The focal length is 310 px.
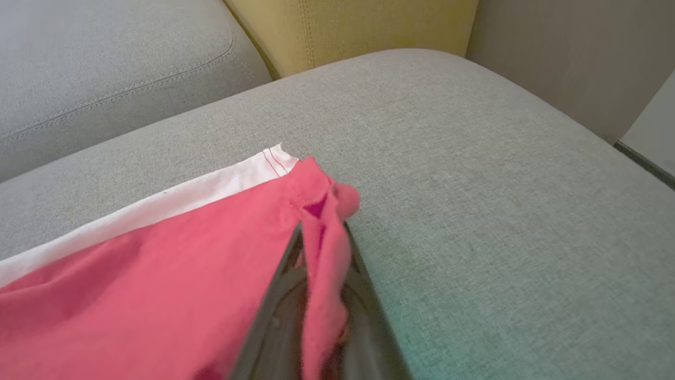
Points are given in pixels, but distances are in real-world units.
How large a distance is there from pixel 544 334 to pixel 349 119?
18.2 cm

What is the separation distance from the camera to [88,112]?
15.00 inches

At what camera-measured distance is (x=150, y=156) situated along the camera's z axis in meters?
0.242

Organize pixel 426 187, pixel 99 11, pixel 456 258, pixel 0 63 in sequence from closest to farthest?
pixel 456 258 → pixel 426 187 → pixel 0 63 → pixel 99 11

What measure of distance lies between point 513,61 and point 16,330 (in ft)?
2.035

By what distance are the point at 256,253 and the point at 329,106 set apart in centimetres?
16.2

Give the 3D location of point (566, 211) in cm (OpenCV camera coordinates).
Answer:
(12.8, 1.2, 18.0)

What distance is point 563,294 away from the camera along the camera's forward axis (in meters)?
0.149

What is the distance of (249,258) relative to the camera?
0.143 m

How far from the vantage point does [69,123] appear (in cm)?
37.7

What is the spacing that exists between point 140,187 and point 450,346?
0.721 ft

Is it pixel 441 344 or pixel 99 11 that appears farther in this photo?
pixel 99 11

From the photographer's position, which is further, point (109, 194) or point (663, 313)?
point (109, 194)

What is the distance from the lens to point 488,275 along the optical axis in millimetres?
157

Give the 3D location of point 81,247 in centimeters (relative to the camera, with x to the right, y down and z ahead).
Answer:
(-14.3, 3.2, 16.2)

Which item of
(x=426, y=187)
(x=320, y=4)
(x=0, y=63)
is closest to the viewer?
(x=426, y=187)

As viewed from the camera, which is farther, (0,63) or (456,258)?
(0,63)

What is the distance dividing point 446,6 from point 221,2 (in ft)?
1.256

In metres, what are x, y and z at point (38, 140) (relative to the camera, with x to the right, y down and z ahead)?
(-0.382, -0.064, 0.368)

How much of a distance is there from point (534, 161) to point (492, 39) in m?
0.393

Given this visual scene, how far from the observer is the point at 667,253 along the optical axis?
0.160 m

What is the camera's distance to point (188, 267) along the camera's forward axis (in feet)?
0.490

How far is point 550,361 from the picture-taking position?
131mm
